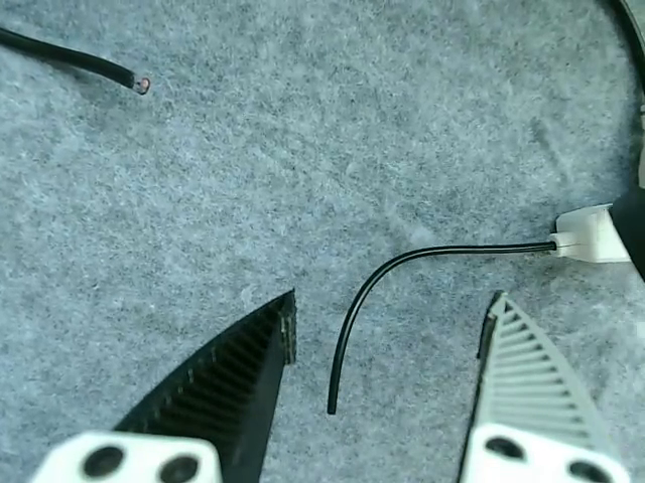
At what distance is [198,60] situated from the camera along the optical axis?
0.167 m

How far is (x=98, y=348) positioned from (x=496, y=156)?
0.186m

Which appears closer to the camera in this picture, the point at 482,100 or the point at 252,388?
the point at 252,388

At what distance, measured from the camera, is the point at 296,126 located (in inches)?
6.91

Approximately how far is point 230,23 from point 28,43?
7.1 cm

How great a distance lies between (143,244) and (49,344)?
0.205ft

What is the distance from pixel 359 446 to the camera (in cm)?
22.3

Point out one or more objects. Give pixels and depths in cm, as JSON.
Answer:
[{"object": "small white connector", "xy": [587, 234], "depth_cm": 18.9}]

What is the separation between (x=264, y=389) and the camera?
10.4 cm

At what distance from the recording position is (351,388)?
213 millimetres

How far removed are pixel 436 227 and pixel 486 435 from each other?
0.407ft

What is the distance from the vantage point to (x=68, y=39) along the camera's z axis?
161mm

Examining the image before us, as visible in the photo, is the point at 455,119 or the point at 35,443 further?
the point at 35,443

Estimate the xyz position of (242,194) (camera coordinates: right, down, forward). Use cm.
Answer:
(-3.2, -1.9, 18.2)

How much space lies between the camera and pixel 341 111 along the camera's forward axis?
6.88 inches

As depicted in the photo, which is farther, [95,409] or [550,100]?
[95,409]

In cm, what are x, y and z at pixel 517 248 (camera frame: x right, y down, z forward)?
(8.4, 0.2, 19.6)

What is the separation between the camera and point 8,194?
0.578ft
